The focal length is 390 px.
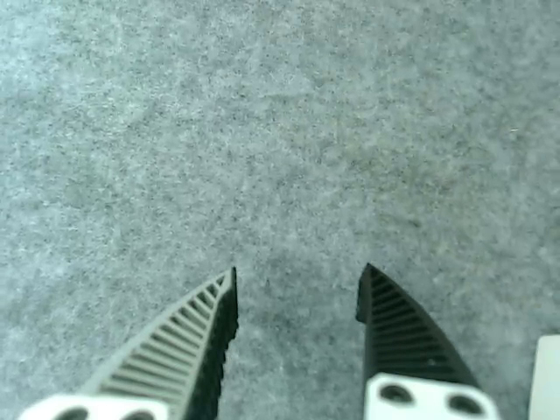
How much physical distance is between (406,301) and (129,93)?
0.157m

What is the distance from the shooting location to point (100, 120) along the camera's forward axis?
0.185 meters

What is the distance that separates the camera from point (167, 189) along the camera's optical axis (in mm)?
178

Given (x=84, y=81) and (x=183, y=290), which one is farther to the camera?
(x=84, y=81)

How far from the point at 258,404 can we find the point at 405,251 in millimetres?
90

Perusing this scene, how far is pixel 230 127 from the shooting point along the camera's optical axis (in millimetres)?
189

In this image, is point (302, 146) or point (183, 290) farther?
point (302, 146)

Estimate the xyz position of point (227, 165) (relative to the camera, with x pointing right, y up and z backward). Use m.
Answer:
(-0.024, 0.020, -0.184)

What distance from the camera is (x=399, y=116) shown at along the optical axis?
0.199m

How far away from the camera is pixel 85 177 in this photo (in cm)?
17.7

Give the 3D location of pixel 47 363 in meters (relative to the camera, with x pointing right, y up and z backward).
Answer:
(-0.090, -0.060, -0.155)

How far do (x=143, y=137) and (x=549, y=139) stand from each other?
20.3cm

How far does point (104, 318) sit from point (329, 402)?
97 millimetres

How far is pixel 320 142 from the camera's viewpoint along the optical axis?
0.191 m

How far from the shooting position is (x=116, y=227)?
17.2cm

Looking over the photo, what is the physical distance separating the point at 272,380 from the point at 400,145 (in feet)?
0.403

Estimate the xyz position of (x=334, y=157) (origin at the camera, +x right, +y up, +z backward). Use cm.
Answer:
(2.7, 2.4, -18.9)

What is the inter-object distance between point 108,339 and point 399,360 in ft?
0.401

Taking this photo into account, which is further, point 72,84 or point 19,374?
point 72,84

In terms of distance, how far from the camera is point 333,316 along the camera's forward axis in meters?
0.169

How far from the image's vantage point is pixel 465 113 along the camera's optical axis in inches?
8.00
